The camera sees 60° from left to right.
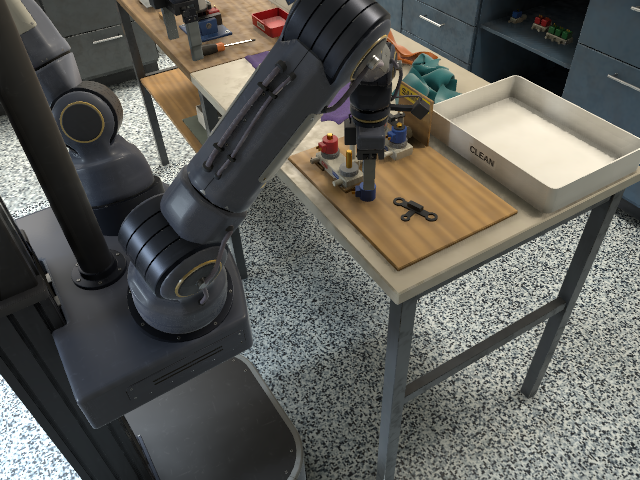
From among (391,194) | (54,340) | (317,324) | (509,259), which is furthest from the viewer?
(509,259)

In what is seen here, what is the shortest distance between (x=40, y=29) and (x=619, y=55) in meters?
1.940

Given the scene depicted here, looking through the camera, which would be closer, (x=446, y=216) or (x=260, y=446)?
(x=446, y=216)

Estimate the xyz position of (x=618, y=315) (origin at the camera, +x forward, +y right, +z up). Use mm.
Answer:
(1925, 1046, -265)

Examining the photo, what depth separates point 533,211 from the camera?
1.043m

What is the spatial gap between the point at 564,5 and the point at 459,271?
2.313 metres

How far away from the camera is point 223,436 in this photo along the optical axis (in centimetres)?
138.3

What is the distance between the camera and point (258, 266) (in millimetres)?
2163

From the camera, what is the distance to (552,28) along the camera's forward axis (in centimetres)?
239.7

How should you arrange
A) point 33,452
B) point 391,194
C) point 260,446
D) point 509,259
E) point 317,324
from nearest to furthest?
1. point 391,194
2. point 260,446
3. point 33,452
4. point 317,324
5. point 509,259

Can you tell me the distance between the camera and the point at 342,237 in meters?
1.016

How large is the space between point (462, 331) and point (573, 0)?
189.1 cm

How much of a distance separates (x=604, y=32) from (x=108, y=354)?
205.0 centimetres

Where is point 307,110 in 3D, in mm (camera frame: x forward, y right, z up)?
(596, -14, 141)

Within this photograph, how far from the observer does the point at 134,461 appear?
1.148 m

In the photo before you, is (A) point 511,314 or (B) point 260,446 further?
(A) point 511,314

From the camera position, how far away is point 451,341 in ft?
6.138

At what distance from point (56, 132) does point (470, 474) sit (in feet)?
4.513

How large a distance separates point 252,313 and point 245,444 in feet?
2.212

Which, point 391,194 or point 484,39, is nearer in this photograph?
point 391,194

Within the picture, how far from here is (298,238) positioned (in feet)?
7.456

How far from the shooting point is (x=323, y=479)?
5.071 feet

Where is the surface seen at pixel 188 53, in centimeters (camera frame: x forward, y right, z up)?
(160.5, -38.4, 54.5)
